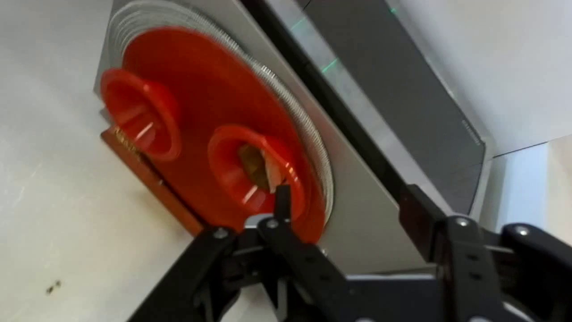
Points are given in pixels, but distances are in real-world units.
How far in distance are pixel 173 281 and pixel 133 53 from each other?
46.5 cm

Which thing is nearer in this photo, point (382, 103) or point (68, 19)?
point (382, 103)

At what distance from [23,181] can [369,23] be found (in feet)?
2.221

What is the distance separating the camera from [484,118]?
59.4cm

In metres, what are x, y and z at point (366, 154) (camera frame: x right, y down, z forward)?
(0.090, -0.010, 0.376)

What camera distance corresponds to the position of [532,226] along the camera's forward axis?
0.119 metres

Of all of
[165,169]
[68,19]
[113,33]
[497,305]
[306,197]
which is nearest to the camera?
[497,305]

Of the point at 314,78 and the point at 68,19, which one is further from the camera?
the point at 68,19

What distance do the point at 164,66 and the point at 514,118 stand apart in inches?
22.69

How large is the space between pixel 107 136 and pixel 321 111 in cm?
55.4

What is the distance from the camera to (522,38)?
0.494 meters

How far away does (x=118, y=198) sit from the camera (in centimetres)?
69.6

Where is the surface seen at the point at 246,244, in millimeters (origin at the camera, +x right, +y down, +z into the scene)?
(-15, 30, 120)

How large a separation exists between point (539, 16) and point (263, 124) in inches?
16.73

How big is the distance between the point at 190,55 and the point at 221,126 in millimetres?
97

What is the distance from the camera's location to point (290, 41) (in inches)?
13.74

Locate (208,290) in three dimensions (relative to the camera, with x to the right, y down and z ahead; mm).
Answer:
(-23, 37, 95)

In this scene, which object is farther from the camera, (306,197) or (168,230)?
(168,230)

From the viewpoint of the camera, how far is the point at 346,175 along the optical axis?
1.323 ft

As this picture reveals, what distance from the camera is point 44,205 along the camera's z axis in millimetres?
626

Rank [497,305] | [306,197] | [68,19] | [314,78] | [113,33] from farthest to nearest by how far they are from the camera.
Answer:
[68,19] → [113,33] → [306,197] → [314,78] → [497,305]

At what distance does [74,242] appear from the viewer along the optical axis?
63.0 centimetres

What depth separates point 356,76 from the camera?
16.20 inches
